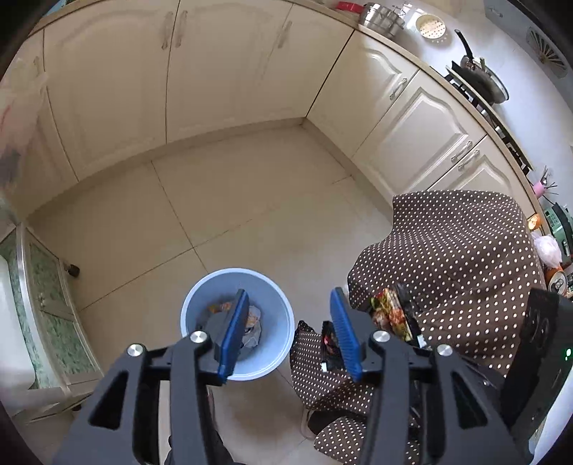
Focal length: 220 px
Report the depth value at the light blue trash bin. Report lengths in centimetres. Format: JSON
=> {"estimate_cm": 53.0}
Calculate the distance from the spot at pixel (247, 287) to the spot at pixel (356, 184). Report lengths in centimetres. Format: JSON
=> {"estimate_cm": 97.4}
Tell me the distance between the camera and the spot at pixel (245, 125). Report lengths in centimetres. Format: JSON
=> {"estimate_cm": 103.1}
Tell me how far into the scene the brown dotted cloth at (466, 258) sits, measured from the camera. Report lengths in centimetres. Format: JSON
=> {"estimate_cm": 23.4}
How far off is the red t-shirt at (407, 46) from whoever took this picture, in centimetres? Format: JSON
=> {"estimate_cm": null}
